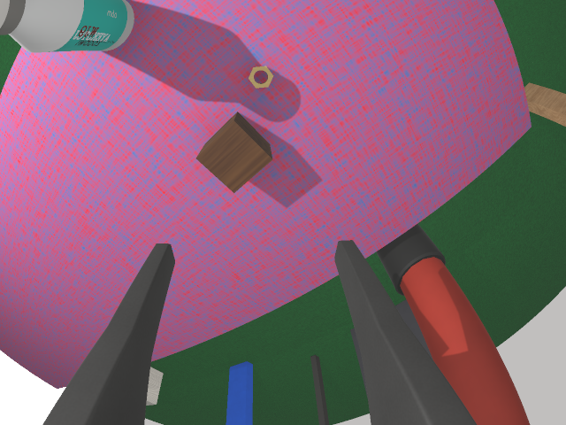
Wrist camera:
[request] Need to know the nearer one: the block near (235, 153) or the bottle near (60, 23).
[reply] the bottle
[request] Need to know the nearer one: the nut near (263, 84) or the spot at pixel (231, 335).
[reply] the nut near (263, 84)
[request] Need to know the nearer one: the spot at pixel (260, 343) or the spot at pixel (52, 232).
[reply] the spot at pixel (52, 232)
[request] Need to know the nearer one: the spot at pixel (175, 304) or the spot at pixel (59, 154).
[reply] the spot at pixel (59, 154)
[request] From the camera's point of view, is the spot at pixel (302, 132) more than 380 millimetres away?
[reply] no
